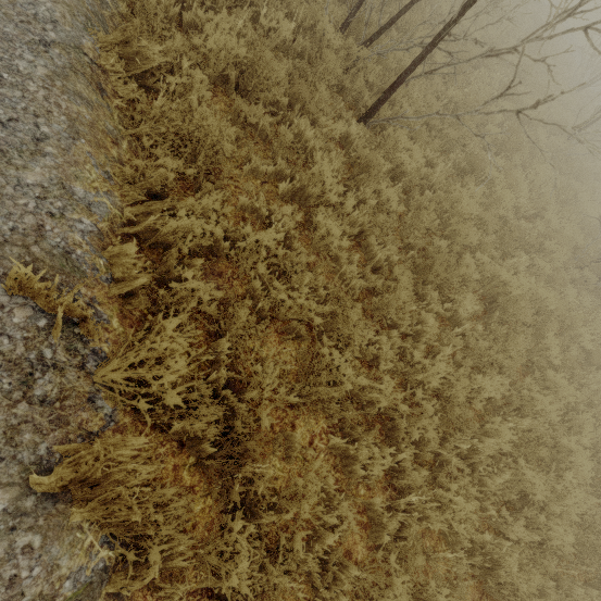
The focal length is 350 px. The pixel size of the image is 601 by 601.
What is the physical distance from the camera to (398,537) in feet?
11.6

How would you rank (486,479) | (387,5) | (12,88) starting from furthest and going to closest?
1. (387,5)
2. (486,479)
3. (12,88)

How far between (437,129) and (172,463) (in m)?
7.59

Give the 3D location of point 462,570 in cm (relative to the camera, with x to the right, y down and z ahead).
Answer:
(175, 290, 369)

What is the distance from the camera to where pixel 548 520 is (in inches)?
174

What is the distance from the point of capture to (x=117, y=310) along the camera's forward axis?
2791 millimetres

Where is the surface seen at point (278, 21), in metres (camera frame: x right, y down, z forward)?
(-0.32, -4.28, 5.30)

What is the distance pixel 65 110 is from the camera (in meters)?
2.84

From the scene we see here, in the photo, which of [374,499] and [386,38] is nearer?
[374,499]

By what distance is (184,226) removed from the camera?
3177 mm

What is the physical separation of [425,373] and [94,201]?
12.6 ft

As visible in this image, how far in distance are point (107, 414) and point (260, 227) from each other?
8.05ft

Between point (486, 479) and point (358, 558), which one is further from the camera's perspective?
point (486, 479)

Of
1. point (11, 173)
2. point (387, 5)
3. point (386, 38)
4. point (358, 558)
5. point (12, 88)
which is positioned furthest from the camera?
point (387, 5)

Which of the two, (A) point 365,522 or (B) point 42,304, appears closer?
(B) point 42,304

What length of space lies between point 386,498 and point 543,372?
4.06 meters

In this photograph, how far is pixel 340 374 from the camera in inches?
131

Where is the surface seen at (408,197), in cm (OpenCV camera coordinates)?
(183, -175, 578)

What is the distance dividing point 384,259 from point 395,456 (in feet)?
8.46

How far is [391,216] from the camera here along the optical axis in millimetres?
5122

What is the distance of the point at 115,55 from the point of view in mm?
3538

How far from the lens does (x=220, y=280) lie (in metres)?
3.58

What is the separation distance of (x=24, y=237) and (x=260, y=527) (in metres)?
2.67
